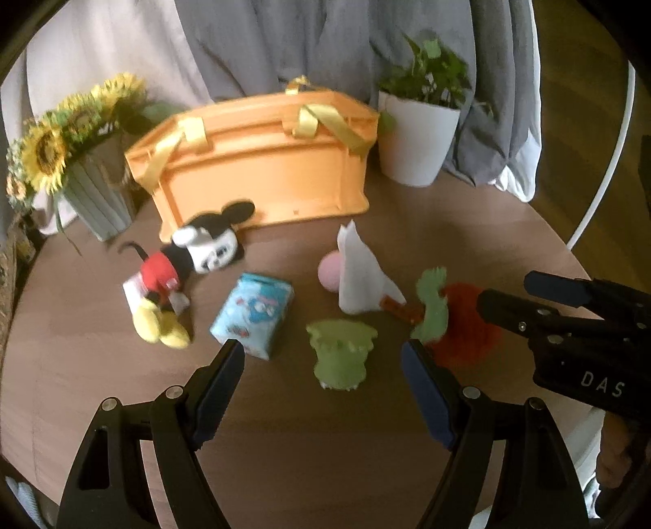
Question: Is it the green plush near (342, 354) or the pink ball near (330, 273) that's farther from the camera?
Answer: The pink ball is the more distant one.

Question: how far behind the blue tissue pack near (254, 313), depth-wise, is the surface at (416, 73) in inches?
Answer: 2.0 in, approximately.

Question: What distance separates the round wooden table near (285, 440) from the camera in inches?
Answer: Roughly 6.1 in.

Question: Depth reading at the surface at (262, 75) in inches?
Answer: That's 12.5 in.

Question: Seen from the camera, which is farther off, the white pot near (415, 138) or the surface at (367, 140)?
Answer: The white pot near (415, 138) is deeper.

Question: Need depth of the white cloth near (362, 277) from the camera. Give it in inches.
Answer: It's 8.6 in away.

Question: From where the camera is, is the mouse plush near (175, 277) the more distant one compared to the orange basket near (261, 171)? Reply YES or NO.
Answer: NO

